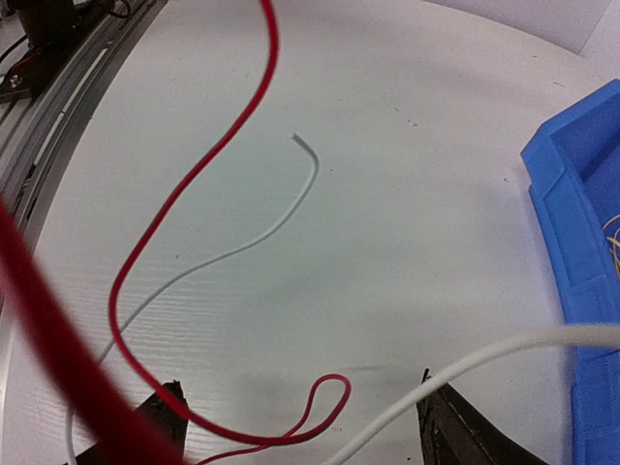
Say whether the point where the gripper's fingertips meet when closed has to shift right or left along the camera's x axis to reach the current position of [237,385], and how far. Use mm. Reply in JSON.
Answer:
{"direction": "left", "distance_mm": 31}

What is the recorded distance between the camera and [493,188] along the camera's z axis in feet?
0.708

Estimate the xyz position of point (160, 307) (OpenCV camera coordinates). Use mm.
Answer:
(-75, 39, 160)

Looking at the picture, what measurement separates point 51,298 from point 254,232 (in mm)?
130

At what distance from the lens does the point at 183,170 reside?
0.663ft

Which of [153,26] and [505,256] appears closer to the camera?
[505,256]

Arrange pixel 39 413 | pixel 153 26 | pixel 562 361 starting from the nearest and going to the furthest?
pixel 39 413 → pixel 562 361 → pixel 153 26

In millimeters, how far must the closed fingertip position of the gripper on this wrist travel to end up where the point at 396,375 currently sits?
79

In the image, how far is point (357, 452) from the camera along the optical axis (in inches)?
5.26

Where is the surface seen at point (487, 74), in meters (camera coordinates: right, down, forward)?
(0.200, -0.173, 0.296)

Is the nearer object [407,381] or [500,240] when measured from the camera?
[407,381]

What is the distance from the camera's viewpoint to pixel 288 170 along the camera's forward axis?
8.16 inches

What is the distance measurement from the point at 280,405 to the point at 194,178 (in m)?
0.141

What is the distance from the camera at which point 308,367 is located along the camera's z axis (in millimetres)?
153

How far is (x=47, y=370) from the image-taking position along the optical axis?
13.5 centimetres

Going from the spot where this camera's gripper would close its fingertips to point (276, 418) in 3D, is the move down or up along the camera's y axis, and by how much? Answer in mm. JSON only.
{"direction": "down", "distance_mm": 35}

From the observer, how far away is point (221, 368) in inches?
5.86

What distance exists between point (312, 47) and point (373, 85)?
0.074 meters

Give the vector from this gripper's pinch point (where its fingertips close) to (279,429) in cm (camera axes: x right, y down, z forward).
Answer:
(-1.0, 4.0, 4.4)

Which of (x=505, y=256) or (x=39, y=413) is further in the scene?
(x=505, y=256)

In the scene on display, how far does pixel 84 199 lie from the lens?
0.187m

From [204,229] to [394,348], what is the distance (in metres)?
0.122

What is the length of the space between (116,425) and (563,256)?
0.266 meters

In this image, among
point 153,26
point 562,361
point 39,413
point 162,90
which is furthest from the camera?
point 153,26

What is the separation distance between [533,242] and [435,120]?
122 mm

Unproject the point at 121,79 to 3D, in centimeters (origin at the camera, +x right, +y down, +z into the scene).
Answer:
(-16.3, -13.8, 24.7)

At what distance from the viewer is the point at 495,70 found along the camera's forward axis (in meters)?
0.303
